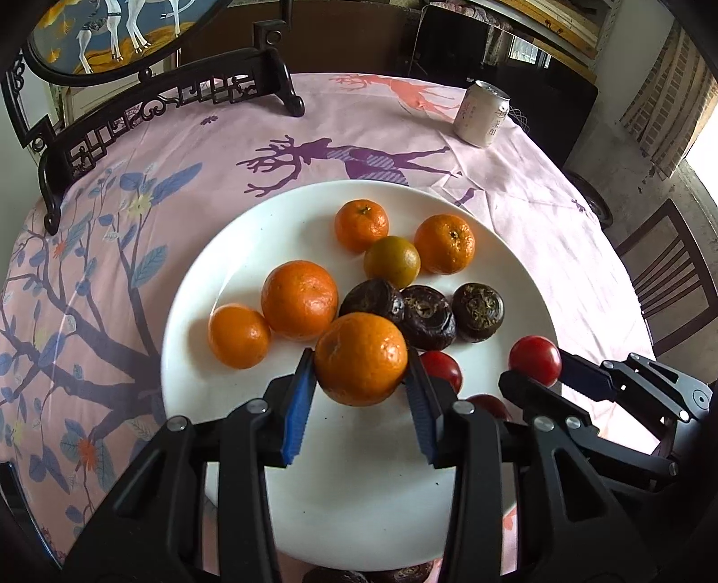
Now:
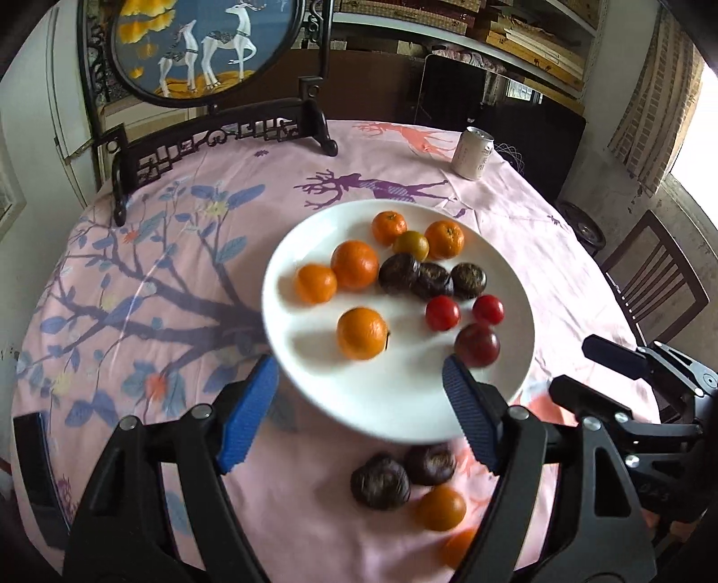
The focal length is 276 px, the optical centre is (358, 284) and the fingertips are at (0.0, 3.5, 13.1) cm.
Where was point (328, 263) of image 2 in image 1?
[257, 301]
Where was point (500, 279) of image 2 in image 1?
[522, 307]
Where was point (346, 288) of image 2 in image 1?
[285, 339]
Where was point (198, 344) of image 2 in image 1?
[115, 407]
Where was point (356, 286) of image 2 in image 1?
[300, 337]
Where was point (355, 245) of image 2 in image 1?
[296, 274]
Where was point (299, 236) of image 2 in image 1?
[225, 247]
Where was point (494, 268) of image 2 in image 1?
[512, 288]
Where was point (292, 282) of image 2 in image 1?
[205, 331]
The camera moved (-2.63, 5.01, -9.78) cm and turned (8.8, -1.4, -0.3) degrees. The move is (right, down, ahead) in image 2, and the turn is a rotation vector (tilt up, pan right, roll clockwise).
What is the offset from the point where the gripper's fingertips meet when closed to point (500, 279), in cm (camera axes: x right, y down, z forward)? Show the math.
Same point in image 1: (522, 307)
Lens distortion: noticeable, but triangulation still works here
With the camera's turn undone = (522, 307) rotated by (-8.8, 1.4, 0.3) degrees = (535, 352)
Parallax in y = 352 − 279 = 73 px
Pixels from centre = 352 − 284 = 68 px
Depth = (focal length × move down − pixels from centre × move ahead) ÷ parallax = (276 × 5.01 − 68 × (-9.78)) ÷ 73 = (1382.76 − (-665.04)) ÷ 73 = 2047.8 ÷ 73 = 28.1 cm
Right of the camera ≈ 15.8 cm
Down from the camera ≈ -0.6 cm
Offset = (right, down, depth) − fingertips = (15.8, -0.6, 28.1) − (0.0, 3.5, 13.1) = (15.8, -4.1, 15.0) cm
Would closing now pinch that exact spot? no
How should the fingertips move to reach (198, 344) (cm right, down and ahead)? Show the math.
Same point in image 1: (115, 407)
Lens distortion: too large to triangulate
Depth by eye ≈ 20.8 cm
Right of the camera ≈ -14.1 cm
Down from the camera ≈ 5.3 cm
Offset = (right, down, depth) − fingertips = (-14.1, 5.3, 20.8) − (0.0, 3.5, 13.1) = (-14.1, 1.8, 7.7) cm
Would closing now pinch that exact spot? no
